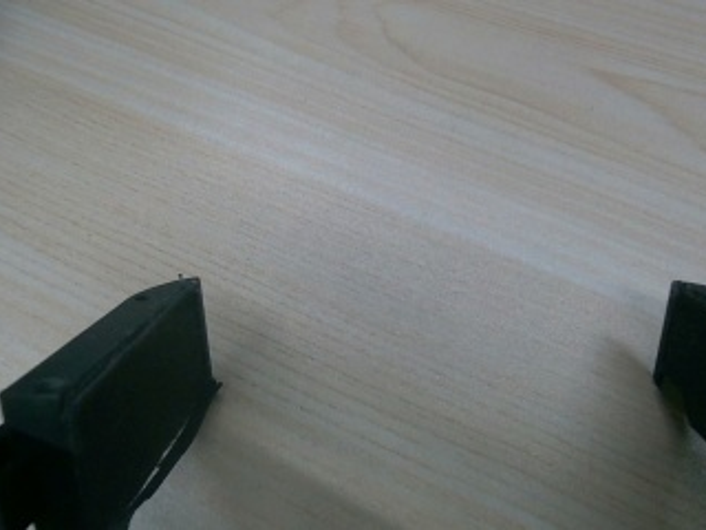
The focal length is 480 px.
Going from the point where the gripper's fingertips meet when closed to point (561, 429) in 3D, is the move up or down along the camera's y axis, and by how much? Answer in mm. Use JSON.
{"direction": "down", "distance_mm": 26}

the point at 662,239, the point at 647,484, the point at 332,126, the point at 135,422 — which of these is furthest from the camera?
the point at 332,126

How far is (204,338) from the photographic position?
0.082m

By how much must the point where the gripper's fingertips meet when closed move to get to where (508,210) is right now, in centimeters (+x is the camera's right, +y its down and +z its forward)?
(2.0, -2.0, 0.3)

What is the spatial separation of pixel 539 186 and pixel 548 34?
6.0 centimetres

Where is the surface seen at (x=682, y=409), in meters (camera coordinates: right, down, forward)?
(0.066, 0.029, 0.090)

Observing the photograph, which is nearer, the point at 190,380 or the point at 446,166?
the point at 190,380

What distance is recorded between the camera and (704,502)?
83 millimetres

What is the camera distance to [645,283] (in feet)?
0.339

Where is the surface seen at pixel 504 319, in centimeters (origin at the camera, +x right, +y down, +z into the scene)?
(3.3, 1.2, 10.2)

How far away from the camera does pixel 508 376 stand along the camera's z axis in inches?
3.78

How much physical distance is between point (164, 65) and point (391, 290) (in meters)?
0.099

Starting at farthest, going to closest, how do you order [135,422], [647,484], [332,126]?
[332,126]
[647,484]
[135,422]

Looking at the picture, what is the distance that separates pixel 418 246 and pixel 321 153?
37 mm

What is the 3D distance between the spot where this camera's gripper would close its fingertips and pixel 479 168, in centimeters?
3.6

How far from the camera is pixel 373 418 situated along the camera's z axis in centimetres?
9.4

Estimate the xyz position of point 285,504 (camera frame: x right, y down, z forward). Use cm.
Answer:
(-1.2, 4.4, 8.8)

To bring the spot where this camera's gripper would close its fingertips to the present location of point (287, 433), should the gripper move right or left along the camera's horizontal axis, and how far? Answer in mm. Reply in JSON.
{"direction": "left", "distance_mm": 30}

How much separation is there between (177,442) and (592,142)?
12.1cm

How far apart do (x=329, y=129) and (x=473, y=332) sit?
0.067 metres

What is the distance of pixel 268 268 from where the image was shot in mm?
111

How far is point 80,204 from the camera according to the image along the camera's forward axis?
12.3 centimetres

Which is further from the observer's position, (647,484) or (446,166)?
(446,166)

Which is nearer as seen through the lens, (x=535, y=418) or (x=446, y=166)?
(x=535, y=418)

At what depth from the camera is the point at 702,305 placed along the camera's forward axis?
71 mm

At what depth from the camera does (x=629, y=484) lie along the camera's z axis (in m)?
0.085

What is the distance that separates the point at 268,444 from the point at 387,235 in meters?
0.052
